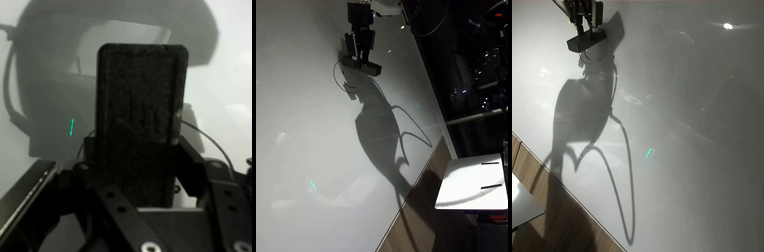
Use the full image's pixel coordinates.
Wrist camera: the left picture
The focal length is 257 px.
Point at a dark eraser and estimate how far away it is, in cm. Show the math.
Location: (141, 94)
Edges: (95, 123), (180, 126)
Apparent span = √((180 − 95)² + (126 − 123)²) = 85 px
Actual span ≈ 5.2 cm
Distance = focal length × actual span ÷ apparent span = 257 × 5.2 ÷ 85 = 15.7 cm
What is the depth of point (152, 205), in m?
0.161
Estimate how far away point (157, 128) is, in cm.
15.7
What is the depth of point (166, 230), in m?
0.086
